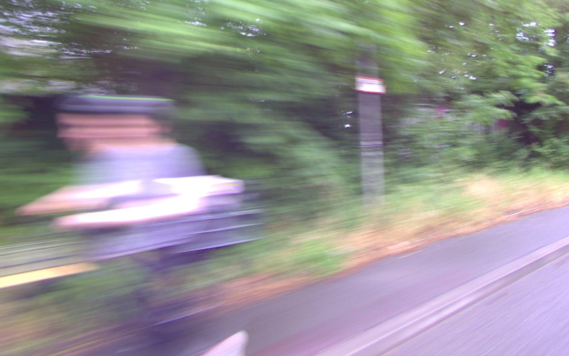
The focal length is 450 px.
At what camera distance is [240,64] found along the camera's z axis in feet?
17.4

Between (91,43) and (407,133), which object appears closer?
(91,43)

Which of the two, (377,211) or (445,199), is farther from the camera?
(445,199)

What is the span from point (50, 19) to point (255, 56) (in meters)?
2.33

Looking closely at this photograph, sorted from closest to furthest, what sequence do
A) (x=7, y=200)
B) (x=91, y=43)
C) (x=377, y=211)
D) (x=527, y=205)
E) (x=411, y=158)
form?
(x=7, y=200)
(x=91, y=43)
(x=377, y=211)
(x=411, y=158)
(x=527, y=205)

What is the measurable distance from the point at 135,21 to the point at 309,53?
9.66ft

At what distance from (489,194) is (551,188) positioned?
246 cm

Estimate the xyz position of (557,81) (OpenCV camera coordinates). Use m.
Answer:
(7.91, -2.73, 13.94)

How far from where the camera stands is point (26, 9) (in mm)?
3750

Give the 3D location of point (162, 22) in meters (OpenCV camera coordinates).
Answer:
(-0.95, -1.16, 3.38)

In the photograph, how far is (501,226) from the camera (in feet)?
25.9

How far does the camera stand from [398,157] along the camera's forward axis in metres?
10.1

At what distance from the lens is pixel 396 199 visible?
7.06m

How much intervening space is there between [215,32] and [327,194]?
305 centimetres

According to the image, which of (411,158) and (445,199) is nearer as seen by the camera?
(445,199)

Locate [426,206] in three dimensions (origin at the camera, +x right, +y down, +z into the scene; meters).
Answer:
(2.23, 0.42, 7.51)

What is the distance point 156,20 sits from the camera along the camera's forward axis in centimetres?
332

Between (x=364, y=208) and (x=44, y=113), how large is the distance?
465cm

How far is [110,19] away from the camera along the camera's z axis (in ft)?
9.78

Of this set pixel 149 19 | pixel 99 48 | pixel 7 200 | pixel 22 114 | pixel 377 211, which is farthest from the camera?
pixel 377 211

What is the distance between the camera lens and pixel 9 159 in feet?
18.3

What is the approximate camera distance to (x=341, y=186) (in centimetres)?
696

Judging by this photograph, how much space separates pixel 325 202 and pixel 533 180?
6.88 metres
